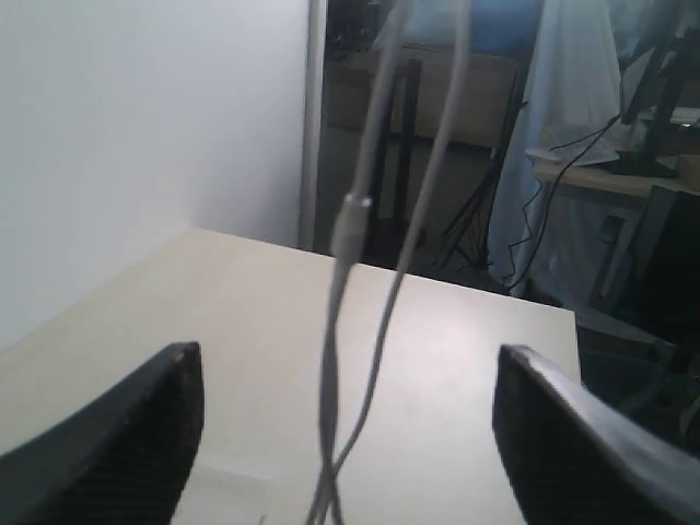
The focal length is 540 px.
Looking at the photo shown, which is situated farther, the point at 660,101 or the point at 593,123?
the point at 593,123

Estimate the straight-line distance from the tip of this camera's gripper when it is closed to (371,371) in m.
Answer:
0.588

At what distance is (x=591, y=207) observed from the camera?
226.8 cm

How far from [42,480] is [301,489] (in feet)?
1.717

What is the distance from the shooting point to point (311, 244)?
176.0cm

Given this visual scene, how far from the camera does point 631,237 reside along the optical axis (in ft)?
5.299

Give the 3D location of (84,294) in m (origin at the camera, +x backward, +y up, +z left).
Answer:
(-0.817, -0.085, 0.396)

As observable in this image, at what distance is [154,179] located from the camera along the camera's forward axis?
3.021ft

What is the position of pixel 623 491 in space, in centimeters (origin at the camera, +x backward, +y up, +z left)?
(-7.0, -3.2, -3.5)

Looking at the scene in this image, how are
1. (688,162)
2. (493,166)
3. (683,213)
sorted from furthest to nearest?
1. (493,166)
2. (688,162)
3. (683,213)

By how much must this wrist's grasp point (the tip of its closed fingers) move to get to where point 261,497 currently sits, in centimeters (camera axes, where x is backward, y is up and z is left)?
(-40.9, -22.0, 8.6)

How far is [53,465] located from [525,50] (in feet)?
9.055

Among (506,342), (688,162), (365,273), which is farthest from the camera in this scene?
(688,162)

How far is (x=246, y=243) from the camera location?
41.22 inches

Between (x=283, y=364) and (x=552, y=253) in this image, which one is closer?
(x=283, y=364)

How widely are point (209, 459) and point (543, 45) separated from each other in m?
2.253

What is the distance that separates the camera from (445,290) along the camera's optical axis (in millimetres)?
931

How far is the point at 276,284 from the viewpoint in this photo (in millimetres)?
910

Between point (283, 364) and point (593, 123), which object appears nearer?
point (283, 364)

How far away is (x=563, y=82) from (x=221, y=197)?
1.735m

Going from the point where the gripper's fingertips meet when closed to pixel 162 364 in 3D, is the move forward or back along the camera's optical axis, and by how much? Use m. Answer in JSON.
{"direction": "back", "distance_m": 0.018}

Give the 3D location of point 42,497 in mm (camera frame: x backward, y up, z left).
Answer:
(-62, -30, 35)

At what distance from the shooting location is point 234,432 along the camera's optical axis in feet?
1.978

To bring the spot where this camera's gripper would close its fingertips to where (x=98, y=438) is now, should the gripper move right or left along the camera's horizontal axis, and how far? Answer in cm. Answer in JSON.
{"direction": "left", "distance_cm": 3.7}

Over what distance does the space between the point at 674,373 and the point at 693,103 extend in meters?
1.147

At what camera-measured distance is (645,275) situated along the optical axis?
146.6 centimetres

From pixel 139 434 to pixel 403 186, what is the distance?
10.250 feet
